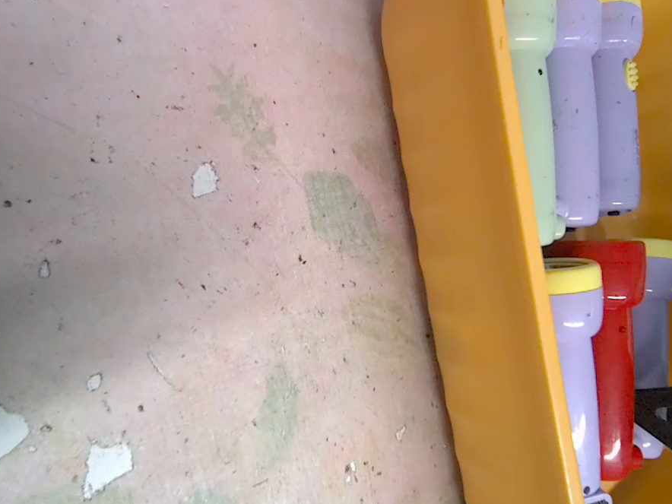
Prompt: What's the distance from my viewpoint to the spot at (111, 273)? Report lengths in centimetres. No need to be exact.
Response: 16

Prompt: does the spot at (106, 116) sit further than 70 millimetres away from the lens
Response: yes

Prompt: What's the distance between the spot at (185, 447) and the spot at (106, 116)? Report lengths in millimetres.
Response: 107

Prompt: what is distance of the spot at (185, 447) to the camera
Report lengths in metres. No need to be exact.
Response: 0.17

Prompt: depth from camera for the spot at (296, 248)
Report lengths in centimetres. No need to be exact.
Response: 21

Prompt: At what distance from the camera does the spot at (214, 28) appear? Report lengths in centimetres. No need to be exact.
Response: 19

